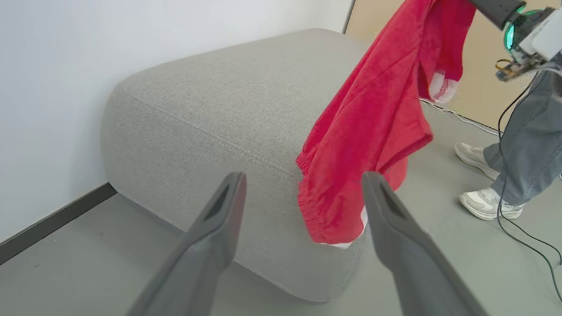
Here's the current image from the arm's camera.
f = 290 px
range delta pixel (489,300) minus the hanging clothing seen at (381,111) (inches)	16.6
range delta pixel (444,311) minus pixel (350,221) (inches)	-10.9
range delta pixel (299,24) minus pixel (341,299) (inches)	20.6
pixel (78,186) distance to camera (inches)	25.4
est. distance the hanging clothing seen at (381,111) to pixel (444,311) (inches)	9.6
